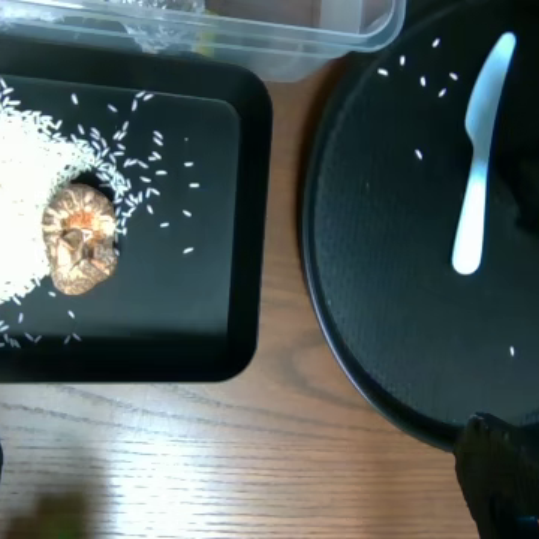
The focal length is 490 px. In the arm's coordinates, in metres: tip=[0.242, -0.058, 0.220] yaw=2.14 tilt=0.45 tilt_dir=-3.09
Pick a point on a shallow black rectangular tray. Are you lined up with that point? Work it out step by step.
Shallow black rectangular tray: at (171, 321)
Going straight down, the gripper lands at: (147, 296)
Offset right in the picture ~ 0.015 m
Offset up in the picture ~ -0.017 m
Picture right, in the arm's axes = (cos(yaw), sin(yaw)) = (cos(2.14), sin(2.14)) = (-0.539, 0.842)
Picture up, in the arm's axes = (-sin(yaw), cos(yaw)) = (-0.842, -0.539)
Move = offset right * picture right + offset up * picture up = 0.015 * (-0.539, 0.842) + (-0.017) * (-0.842, -0.539) = (0.006, 0.022) m
Target = tip + move = (0.242, -0.058) + (0.006, 0.022) = (0.248, -0.036) m
Length of the move = sqrt(0.006**2 + 0.022**2) = 0.023 m
Lined up (within 0.02 m)? 0.023 >= 0.02, so no
